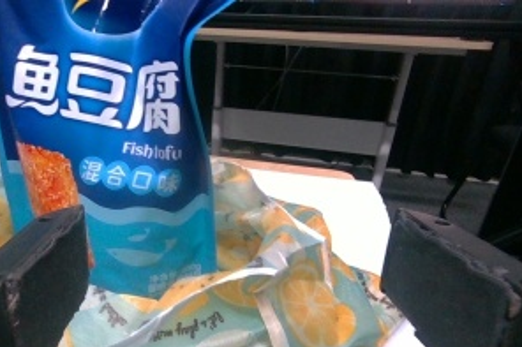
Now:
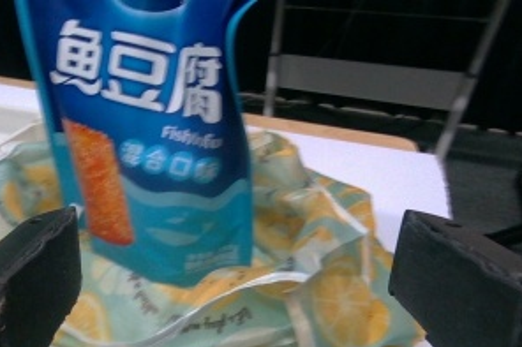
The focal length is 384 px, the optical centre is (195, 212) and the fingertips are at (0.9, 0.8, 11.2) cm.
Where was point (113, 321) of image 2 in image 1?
[78, 338]
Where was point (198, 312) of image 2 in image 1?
[170, 312]
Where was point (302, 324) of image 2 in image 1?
[275, 325]
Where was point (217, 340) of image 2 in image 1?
[191, 346]
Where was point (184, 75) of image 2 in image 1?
[143, 92]
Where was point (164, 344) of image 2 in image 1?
out of view
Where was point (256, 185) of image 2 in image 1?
[215, 209]
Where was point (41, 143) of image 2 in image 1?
out of view
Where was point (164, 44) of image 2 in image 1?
[122, 65]
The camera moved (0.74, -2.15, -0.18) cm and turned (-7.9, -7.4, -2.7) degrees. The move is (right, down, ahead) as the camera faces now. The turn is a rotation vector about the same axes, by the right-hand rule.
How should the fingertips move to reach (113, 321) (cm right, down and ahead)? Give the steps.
Same point in image 1: (78, 338)
Lens distortion: small
Without the rotation = (78, 338) rotated by (7.9, 7.4, 2.7) degrees = (129, 275)
Parallax in y = 275 - 321 = -46 px
Pixels from centre = 275 - 212 = 63 px
Depth = (focal length · move down - pixels from centre · move ahead) / parallax = (384 · (-2.15) - 63 · (-0.18)) / (-46) = (-825.6 - (-11.34)) / (-46) = -814.26 / (-46) = 17.7 cm
Right of the camera = (x - centre x) · depth / focal length = (113 - 195) · 17.7 / 384 = -3.8 cm
Down from the camera = (y - centre y) · depth / focal length = (321 - 212) · 17.7 / 384 = 5.0 cm
Offset = (right, down, depth) - fingertips = (-3.8, 5.0, 17.7) - (0.9, 0.8, 11.2) = (-4.7, 4.2, 6.5) cm
Between the fingers? no
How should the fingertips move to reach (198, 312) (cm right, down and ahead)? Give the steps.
Same point in image 1: (170, 312)
Lens distortion: small
Without the rotation = (170, 312) rotated by (7.9, 7.4, 2.7) degrees = (216, 257)
Parallax in y = 257 - 312 = -55 px
Pixels from centre = 257 - 212 = 45 px
Depth = (focal length · move down - pixels from centre · move ahead) / parallax = (384 · (-2.15) - 45 · (-0.18)) / (-55) = (-825.6 - (-8.1)) / (-55) = -817.5 / (-55) = 14.9 cm
Right of the camera = (x - centre x) · depth / focal length = (198 - 195) · 14.9 / 384 = 0.1 cm
Down from the camera = (y - centre y) · depth / focal length = (312 - 212) · 14.9 / 384 = 3.9 cm
Offset = (right, down, depth) - fingertips = (0.1, 3.9, 14.9) - (0.9, 0.8, 11.2) = (-0.8, 3.1, 3.7) cm
Between the fingers? no
